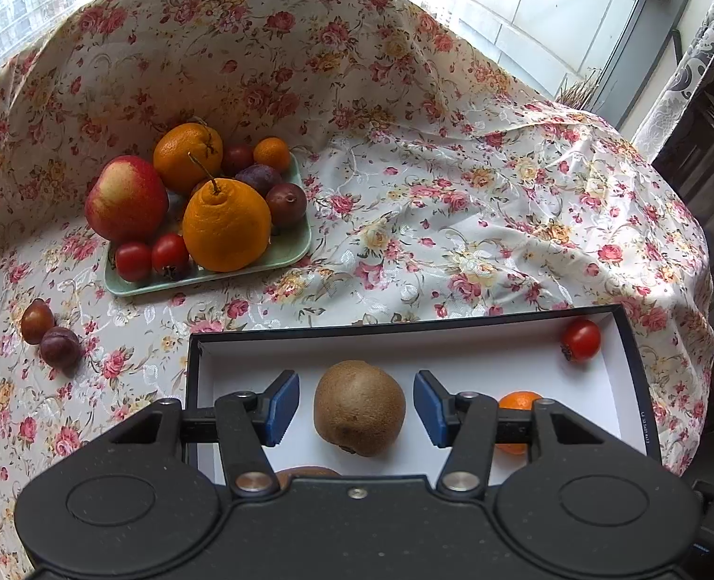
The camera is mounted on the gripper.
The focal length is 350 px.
the surface at (370, 134) camera distance: 14 in
the surface at (546, 419) depth value: 3 in
the surface at (162, 77) depth value: 9 in
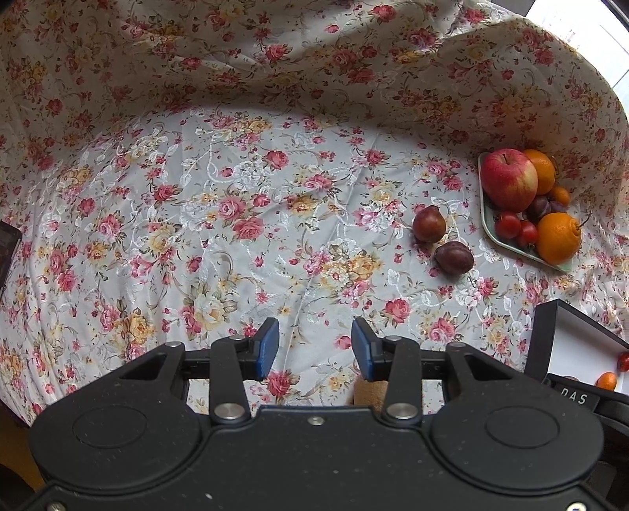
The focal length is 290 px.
the surface at (293, 140) camera distance: 13 in
the surface at (540, 226) depth value: 12 in
the surface at (334, 111) depth value: 14 in
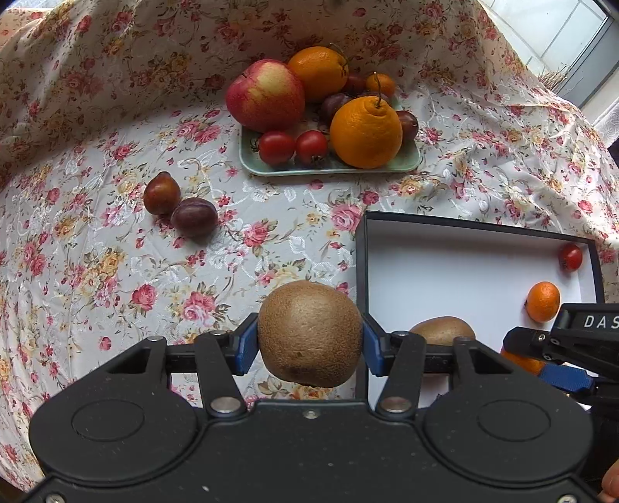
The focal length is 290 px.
the surface at (283, 166) camera distance: 11 in
the surface at (318, 264) depth value: 10 in
the surface at (296, 144) depth value: 10 in
